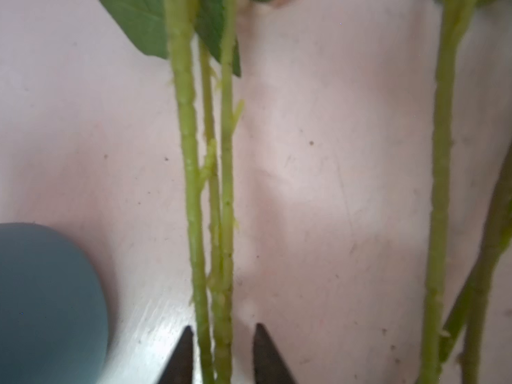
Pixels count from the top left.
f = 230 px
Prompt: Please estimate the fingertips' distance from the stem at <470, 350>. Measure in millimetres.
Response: 95 millimetres.

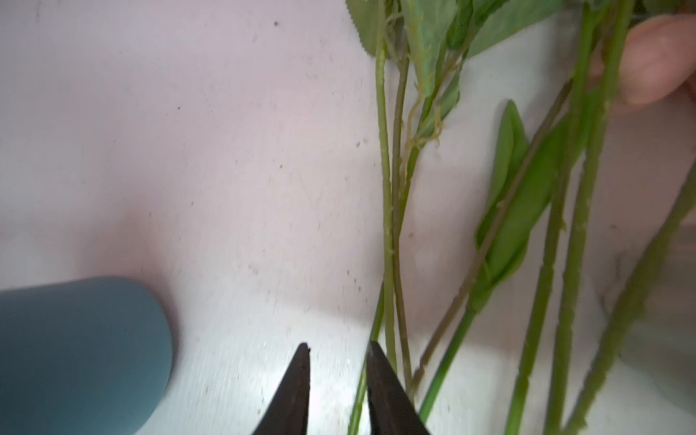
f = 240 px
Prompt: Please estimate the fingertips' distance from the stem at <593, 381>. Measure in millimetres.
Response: 133 millimetres.

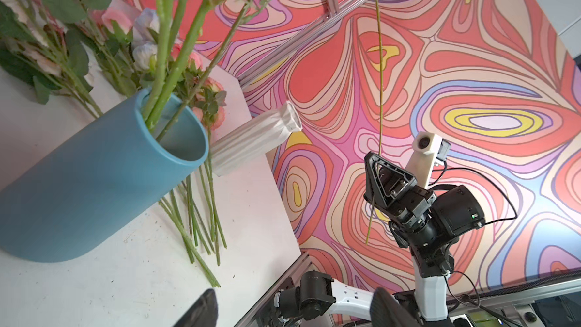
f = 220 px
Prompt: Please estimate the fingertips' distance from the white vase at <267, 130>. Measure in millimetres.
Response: 411 millimetres.

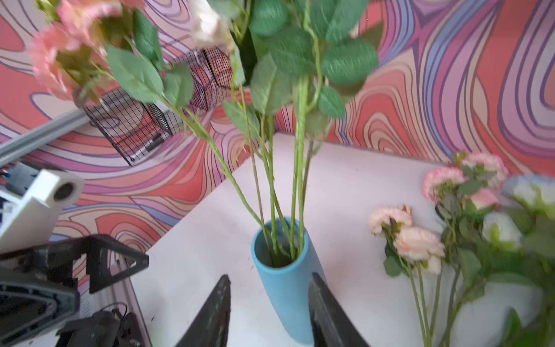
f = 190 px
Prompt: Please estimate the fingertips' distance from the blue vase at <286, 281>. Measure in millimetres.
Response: 134 millimetres.

